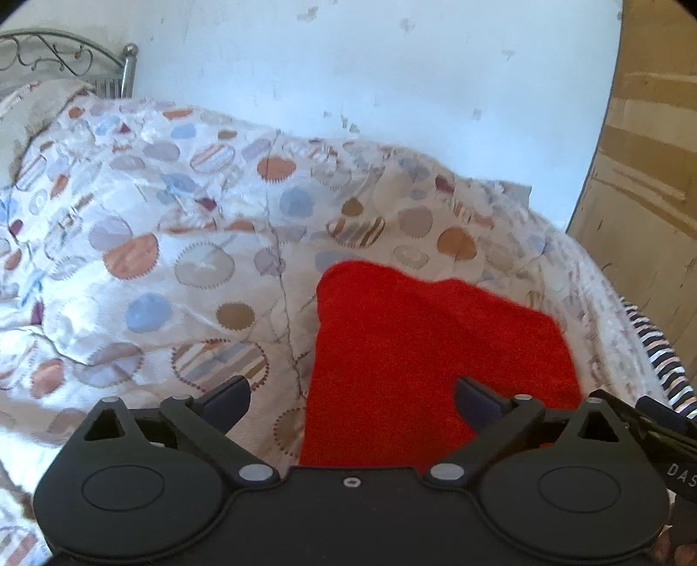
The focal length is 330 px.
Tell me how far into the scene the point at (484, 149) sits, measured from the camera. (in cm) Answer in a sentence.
The point at (484, 149) sits 122.7 cm from the camera.
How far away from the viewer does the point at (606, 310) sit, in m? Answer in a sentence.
The point at (606, 310) is at a depth of 0.467 m.
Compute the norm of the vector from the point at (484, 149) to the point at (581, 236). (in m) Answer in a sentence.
The estimated distance from the point at (581, 236) to the point at (484, 149) is 0.599 m.
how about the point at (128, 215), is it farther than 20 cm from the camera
yes
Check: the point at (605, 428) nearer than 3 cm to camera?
no
